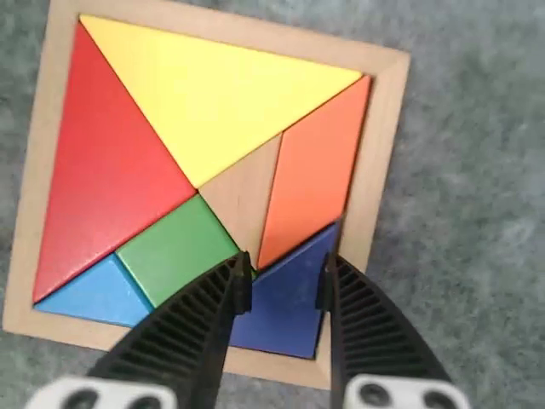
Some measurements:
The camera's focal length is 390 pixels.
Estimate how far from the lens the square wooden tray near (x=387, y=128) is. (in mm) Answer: ~133 millimeters
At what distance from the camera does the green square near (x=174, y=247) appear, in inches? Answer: ~5.3 inches
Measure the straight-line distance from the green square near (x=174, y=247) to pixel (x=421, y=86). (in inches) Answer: ~4.1 inches
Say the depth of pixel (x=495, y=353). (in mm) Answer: ~145 millimeters
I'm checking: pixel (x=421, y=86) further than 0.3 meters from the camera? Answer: No
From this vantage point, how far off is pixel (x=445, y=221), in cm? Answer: ~14.3 centimeters
